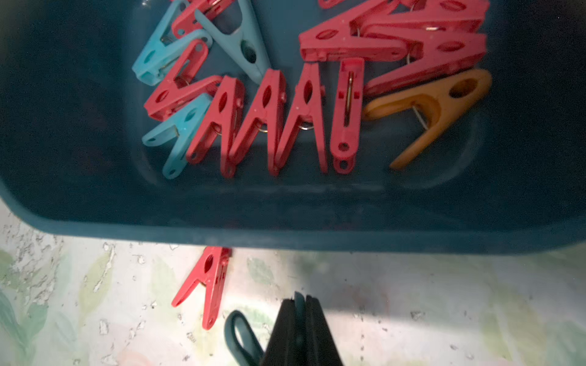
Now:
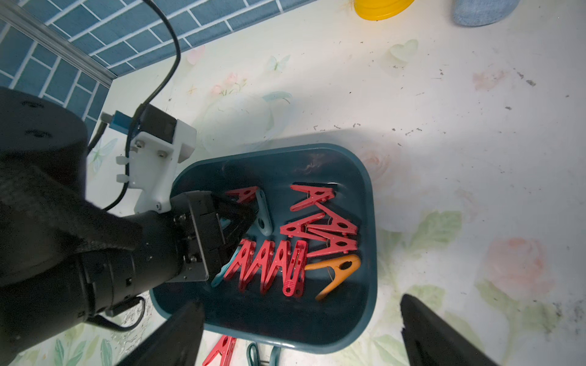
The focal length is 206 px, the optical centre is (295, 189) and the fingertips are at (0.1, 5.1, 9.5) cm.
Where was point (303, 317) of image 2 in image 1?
[362, 204]
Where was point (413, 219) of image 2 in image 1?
out of view
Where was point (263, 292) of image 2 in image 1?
[275, 171]
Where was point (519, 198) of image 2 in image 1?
out of view
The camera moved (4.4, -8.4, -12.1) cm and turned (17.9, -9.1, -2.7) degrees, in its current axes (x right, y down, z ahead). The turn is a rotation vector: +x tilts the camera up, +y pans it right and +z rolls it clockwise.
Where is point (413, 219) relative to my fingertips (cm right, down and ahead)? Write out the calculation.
Match in image 1: out of view, so can't triangulate
Depth by eye ≈ 21.5 cm
Right of the camera ≈ 12.2 cm
Down from the camera ≈ 2.9 cm
Offset = (right, down, depth) - fingertips = (12.2, 2.9, 21.5) - (0.1, 5.1, 9.5) = (12.1, -2.2, 12.0) cm
Between the fingers? no
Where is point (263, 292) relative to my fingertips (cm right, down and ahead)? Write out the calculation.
Match in image 1: (275, 171)
Lens distortion: small, but non-square pixels can throw off triangulation
Depth by eye ≈ 24.1 cm
Right of the camera ≈ -3.7 cm
Down from the camera ≈ 11.2 cm
Offset = (right, down, depth) - fingertips = (-3.7, 11.2, 24.1) - (0.1, 5.1, 9.5) = (-3.8, 6.1, 14.6) cm
Between the fingers? no
